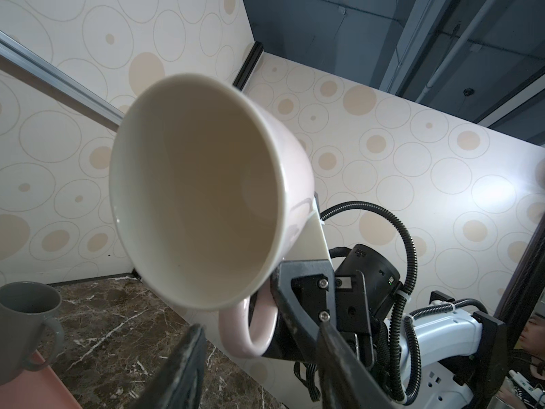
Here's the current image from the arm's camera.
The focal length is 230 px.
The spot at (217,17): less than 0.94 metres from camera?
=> yes
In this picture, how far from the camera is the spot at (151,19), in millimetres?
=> roughly 505 millimetres
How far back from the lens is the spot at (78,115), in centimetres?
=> roughly 46.2 centimetres
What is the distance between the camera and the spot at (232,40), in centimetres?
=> roughly 77.2 centimetres
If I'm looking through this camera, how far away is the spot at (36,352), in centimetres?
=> roughly 37.5 centimetres
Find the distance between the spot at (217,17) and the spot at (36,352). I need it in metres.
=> roughly 0.856 metres
